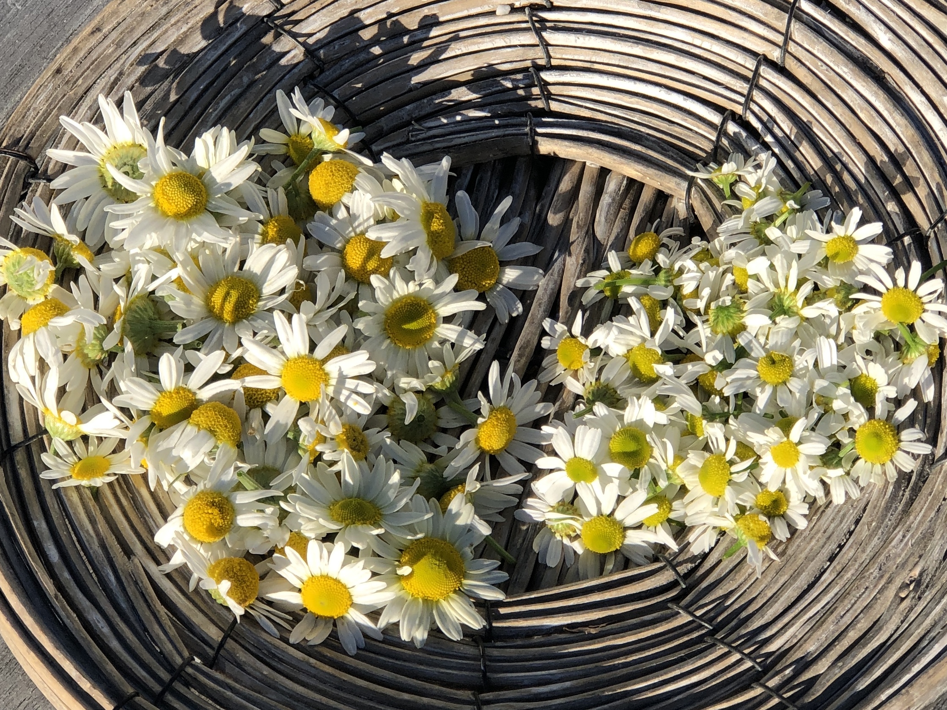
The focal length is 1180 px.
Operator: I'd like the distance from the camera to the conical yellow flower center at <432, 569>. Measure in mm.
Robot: That's 244 mm.
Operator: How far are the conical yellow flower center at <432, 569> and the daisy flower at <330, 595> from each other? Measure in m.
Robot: ~0.02 m
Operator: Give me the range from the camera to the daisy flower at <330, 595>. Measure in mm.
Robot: Around 245 mm.
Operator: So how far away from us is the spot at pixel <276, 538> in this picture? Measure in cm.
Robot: It's roughly 25 cm from the lens.
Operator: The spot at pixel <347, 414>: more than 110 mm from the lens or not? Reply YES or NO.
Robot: YES
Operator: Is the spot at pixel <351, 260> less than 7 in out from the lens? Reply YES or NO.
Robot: NO
